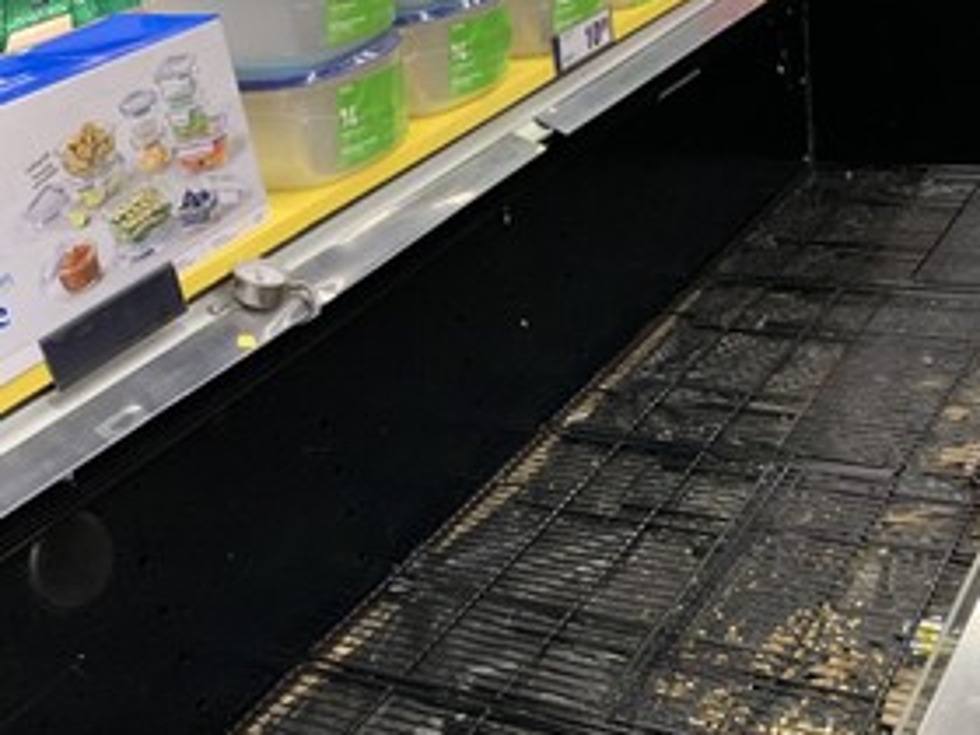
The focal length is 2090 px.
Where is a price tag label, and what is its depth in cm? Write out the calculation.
Position in the image: (113, 327)
Edge pixels: (50, 369), (180, 285)
Span in pixels = √((180 − 50)² + (369 − 285)²) = 155 px
True span ≈ 12.3 cm
Distance from the camera = focal length × true span ÷ span in pixels = 2090 × 12.3 ÷ 155 = 165.9 cm
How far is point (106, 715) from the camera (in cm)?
184.1
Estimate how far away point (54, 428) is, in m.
1.60
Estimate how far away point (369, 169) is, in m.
1.98
